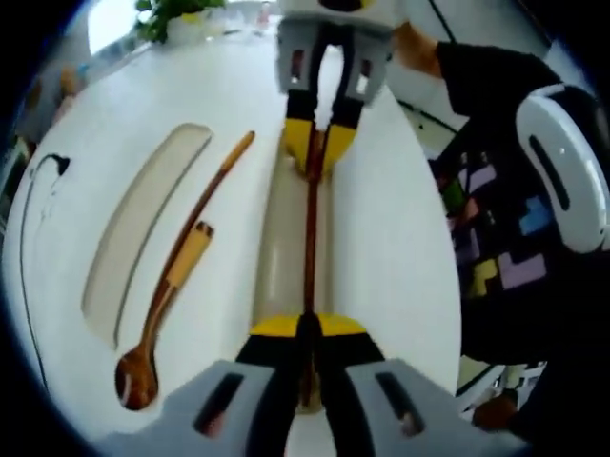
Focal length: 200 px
Find which of the long beige case tray at (282,257) and the white table at (400,248) lies farther from the camera. Return JSON. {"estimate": "white table"}
Find which of the point at (161,149) and the lid at (143,228) lies farther from the camera. Return JSON. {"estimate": "point at (161,149)"}
Find which of the point at (329,114) and the wooden spoon at (157,324) lies farther from the camera. Return JSON. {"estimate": "point at (329,114)"}
Find which of the point at (233,229) and the point at (188,299) lies farther from the camera. Return JSON. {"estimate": "point at (233,229)"}
